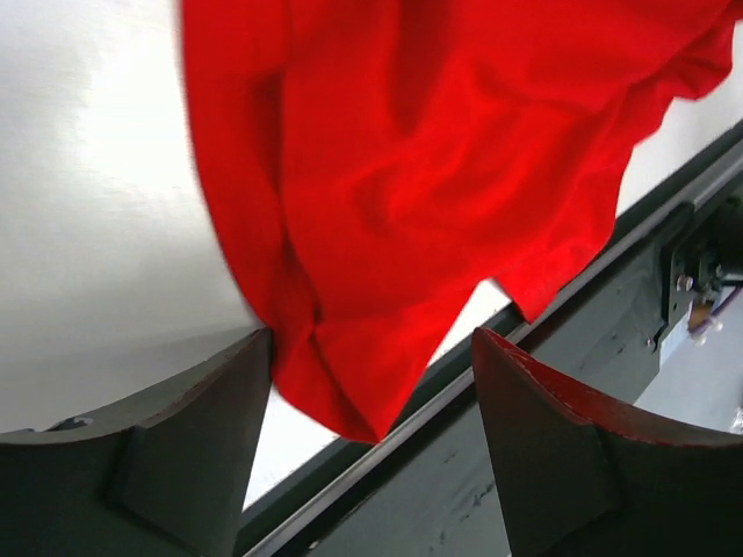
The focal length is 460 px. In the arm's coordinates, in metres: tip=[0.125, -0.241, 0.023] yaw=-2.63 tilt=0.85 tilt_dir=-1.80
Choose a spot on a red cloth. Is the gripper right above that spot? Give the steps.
Red cloth: at (401, 151)
Spot straight below the gripper: (347, 326)
Offset right in the image ≈ 0.014 m
Offset up in the image ≈ 0.058 m
Image right, in the arm's axes = (cos(yaw), sin(yaw)) = (cos(-2.63), sin(-2.63)) = (-0.872, -0.490)
Image up, in the arm's axes = (-sin(yaw), cos(yaw)) = (0.490, -0.872)
Move = offset right * image right + offset up * image up = 0.014 * (-0.872, -0.490) + 0.058 * (0.490, -0.872) = (0.016, -0.057) m
Goal = tip + move = (0.125, -0.241) + (0.016, -0.057) = (0.141, -0.298) m
Distance to move = sqrt(0.016^2 + (-0.057)^2) = 0.059 m
Lined up (within 0.02 m)? 0.059 >= 0.02, so no
